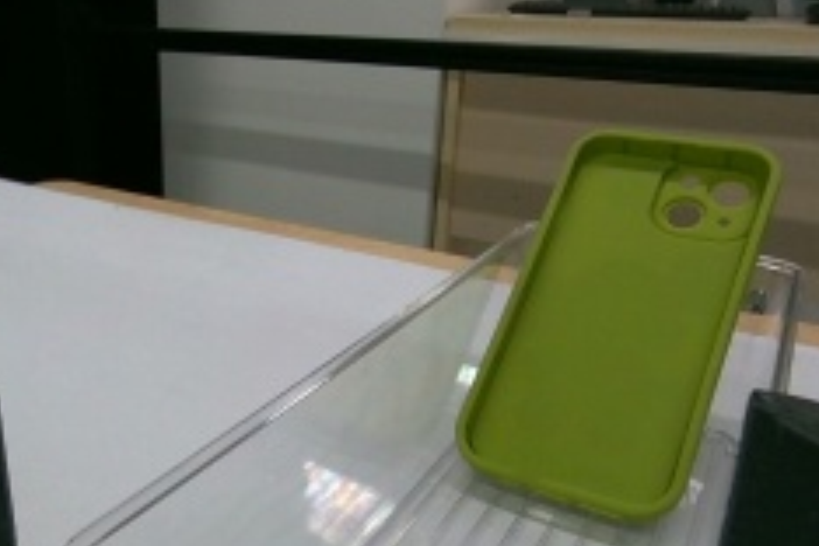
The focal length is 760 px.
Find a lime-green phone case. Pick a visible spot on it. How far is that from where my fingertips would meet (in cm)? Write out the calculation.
Where the fingertips would meet: pixel (359, 414), depth: about 11.2 cm
Lime-green phone case: pixel (596, 379), depth: about 26.5 cm
Forward = object depth - fingertip depth = 26.5 - 11.2 = 15.3 cm
Right of the fingertips: about 9.5 cm
Down from the fingertips: about -0.3 cm
Total distance = sqrt(forward^2 + right^2 + down^2) = sqrt(15.3^2 + 9.5^2 + (-0.3)^2) = 18.0 cm
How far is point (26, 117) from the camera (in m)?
1.59
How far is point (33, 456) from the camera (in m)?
0.28
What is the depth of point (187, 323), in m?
0.40
